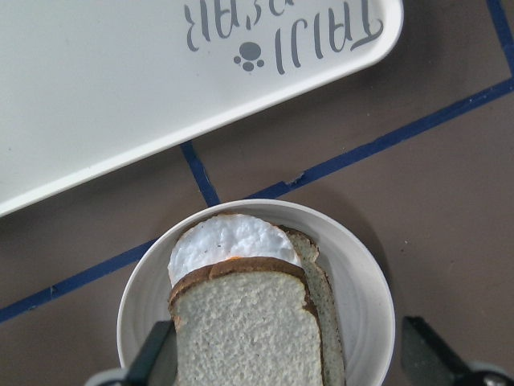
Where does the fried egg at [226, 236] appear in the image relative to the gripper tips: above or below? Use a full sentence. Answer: The fried egg at [226, 236] appears above the gripper tips in the image.
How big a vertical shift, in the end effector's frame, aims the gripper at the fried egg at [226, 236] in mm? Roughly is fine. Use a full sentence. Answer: Looking through the wrist camera, the vertical separation between the gripper's forward line and the fried egg at [226, 236] is 20mm up.
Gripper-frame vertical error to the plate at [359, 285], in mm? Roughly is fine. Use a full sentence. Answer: The TCP, moving up or down in the tool frame to center on the plate at [359, 285], needs to go 21mm down.
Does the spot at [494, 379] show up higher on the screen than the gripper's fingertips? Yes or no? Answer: No.
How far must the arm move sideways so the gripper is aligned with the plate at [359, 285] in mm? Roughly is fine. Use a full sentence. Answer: The left-right offset of the plate at [359, 285] with respect to the end effector is 62mm right.
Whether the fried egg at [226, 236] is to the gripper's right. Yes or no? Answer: no
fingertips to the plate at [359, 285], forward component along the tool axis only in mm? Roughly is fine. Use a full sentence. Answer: The plate at [359, 285] lies ahead of the gripper tips, along the gripper axis, by 115mm.
